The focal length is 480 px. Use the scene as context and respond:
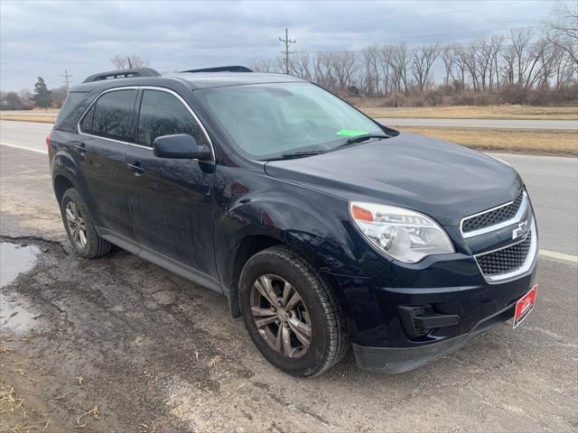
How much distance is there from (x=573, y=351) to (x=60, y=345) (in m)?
3.51

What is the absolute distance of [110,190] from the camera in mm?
4316

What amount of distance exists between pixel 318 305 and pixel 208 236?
105cm

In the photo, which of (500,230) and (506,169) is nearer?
(500,230)

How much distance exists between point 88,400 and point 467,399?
7.17 feet

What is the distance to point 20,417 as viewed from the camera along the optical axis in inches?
106

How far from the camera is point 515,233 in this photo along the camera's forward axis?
2.77 meters

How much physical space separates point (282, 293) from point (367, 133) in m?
1.68

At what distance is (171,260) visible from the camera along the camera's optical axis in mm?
3820

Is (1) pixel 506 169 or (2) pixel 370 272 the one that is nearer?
(2) pixel 370 272

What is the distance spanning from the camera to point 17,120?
44281 mm

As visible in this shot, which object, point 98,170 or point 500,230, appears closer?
point 500,230

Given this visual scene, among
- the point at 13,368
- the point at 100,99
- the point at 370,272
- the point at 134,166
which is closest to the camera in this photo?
the point at 370,272

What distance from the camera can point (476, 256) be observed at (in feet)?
8.25

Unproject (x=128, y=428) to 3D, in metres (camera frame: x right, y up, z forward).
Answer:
(-0.86, -1.14, 2.58)

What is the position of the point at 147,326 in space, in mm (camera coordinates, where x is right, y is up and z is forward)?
(-1084, -841, 3678)

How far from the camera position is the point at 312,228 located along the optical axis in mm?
2611

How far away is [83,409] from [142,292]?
1587 mm

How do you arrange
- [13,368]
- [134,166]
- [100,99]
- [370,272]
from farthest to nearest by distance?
[100,99], [134,166], [13,368], [370,272]

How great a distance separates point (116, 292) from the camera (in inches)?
170

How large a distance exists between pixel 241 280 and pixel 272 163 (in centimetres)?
78

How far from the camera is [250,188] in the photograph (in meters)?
2.97

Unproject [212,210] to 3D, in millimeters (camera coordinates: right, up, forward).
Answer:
(-510, 39, 3207)
